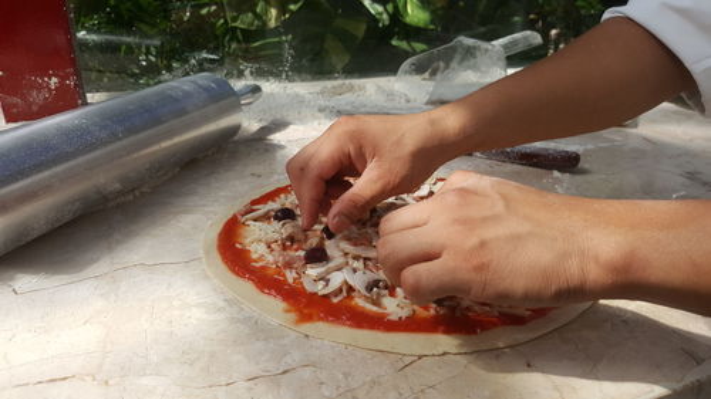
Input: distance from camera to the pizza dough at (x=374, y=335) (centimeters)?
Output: roughly 63.7 centimeters
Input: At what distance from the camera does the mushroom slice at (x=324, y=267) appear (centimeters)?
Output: roughly 70.2 centimeters
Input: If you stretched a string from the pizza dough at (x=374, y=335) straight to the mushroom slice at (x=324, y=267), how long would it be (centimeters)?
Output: roughly 8.8 centimeters
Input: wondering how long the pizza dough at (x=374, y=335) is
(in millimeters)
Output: roughly 265 millimeters
